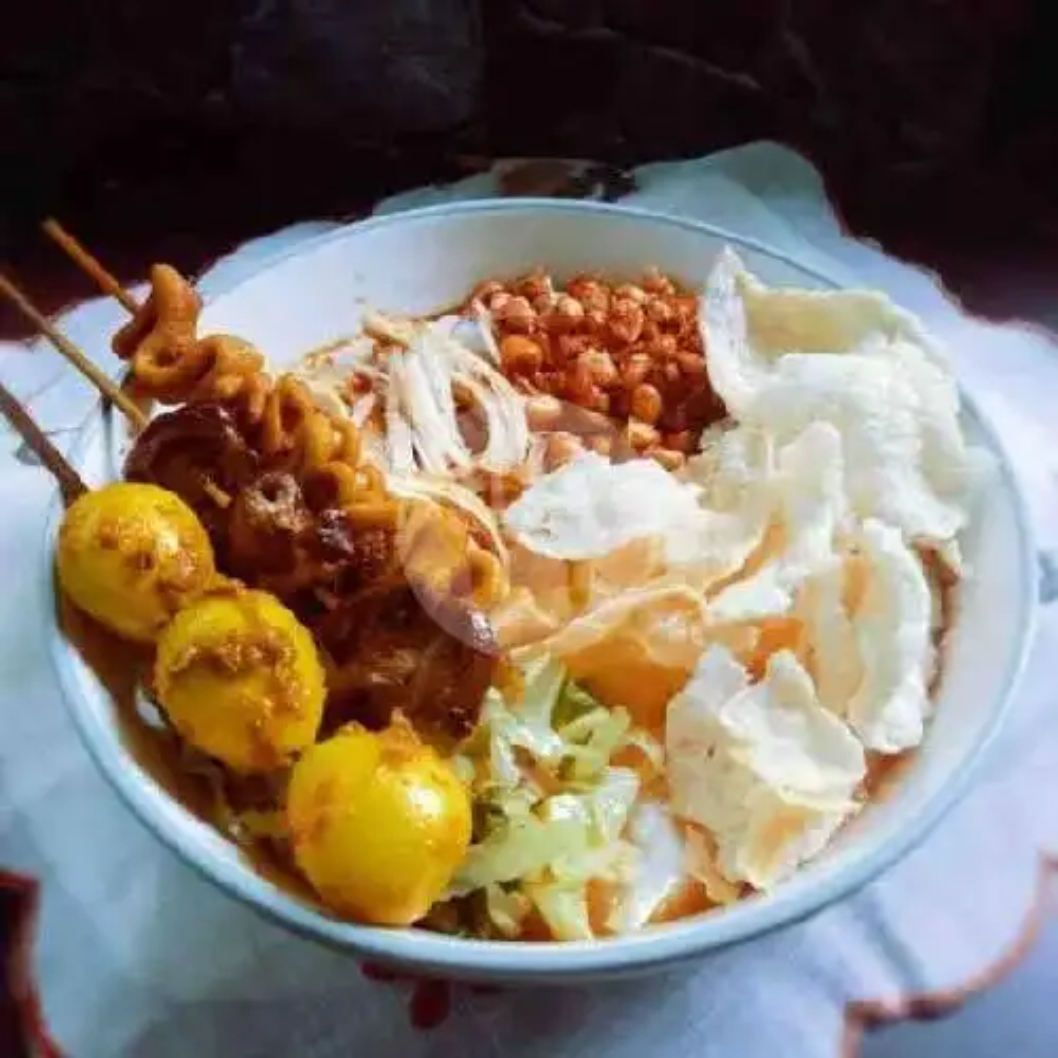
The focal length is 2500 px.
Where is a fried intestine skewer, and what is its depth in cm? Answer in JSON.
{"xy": [295, 455], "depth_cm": 41.0}
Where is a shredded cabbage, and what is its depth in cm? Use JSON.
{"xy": [546, 803], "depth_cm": 39.6}
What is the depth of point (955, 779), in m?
0.393
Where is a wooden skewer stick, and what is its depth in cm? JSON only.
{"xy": [89, 265], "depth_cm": 43.3}
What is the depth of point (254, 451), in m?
0.413
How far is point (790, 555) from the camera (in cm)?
41.6
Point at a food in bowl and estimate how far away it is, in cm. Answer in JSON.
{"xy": [555, 589], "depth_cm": 43.2}
